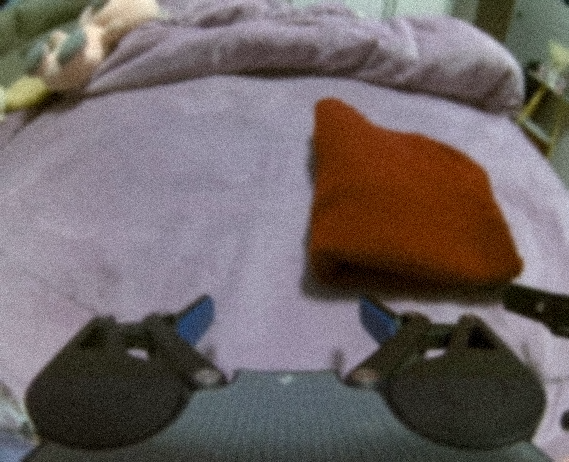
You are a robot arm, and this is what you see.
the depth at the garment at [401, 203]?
Around 20.8 centimetres.
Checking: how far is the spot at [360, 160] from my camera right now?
Around 23.0 centimetres.
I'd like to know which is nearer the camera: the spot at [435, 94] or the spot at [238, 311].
The spot at [238, 311].
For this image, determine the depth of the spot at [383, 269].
Around 19.1 centimetres.
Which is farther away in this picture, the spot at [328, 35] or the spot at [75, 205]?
The spot at [328, 35].
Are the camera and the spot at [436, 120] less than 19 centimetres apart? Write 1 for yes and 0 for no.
0
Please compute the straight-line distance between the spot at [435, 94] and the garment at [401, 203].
Around 57.7 centimetres.
